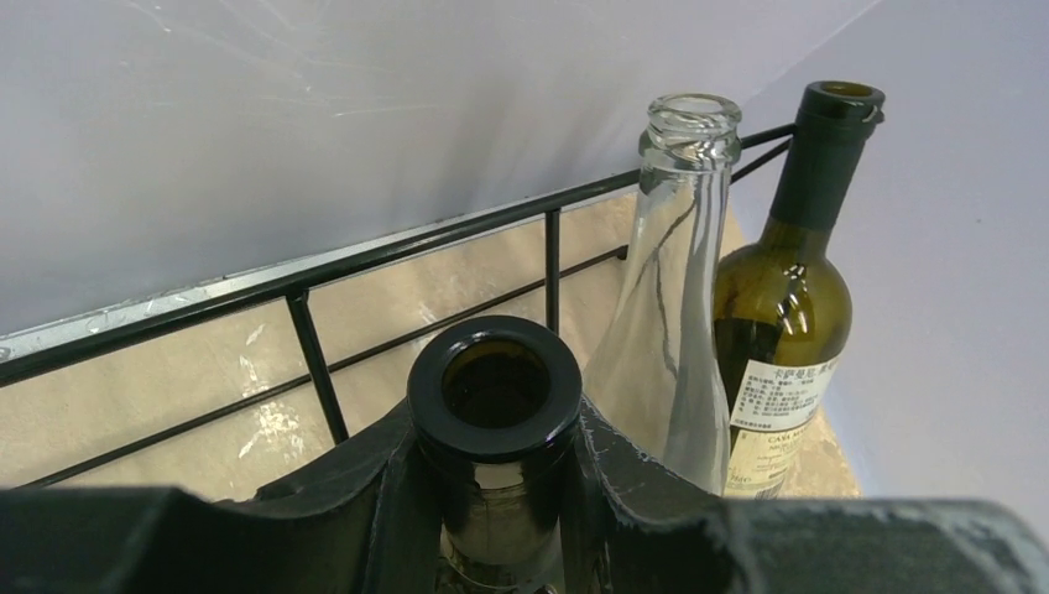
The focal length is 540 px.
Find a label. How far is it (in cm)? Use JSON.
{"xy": [781, 390], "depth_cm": 25.8}
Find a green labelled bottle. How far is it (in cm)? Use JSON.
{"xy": [781, 291], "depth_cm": 25.0}
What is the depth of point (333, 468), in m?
0.084
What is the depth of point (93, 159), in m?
0.205
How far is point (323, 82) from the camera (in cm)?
22.0
